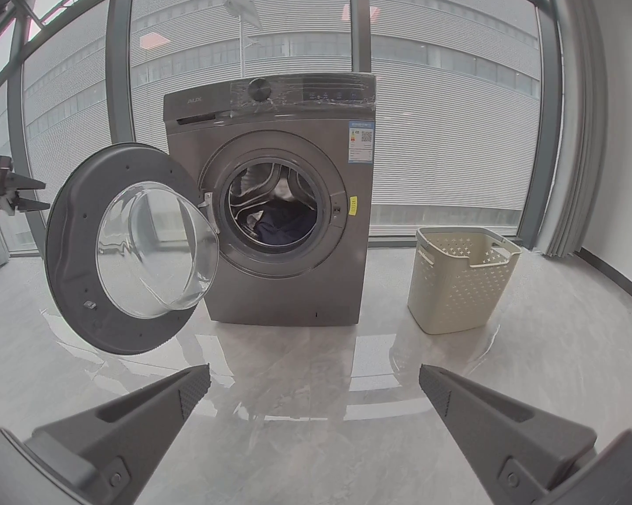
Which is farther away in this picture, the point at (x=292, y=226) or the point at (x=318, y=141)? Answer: The point at (x=292, y=226).
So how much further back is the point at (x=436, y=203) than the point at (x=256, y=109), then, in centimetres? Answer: Approximately 95.0 cm.
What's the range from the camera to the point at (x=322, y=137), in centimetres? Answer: Approximately 55.2 cm.
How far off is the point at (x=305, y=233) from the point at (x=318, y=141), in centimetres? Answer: Approximately 36.2 cm.
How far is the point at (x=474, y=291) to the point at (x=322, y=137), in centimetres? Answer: Approximately 70.8 cm.
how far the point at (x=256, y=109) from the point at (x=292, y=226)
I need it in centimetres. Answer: Approximately 42.6 cm.
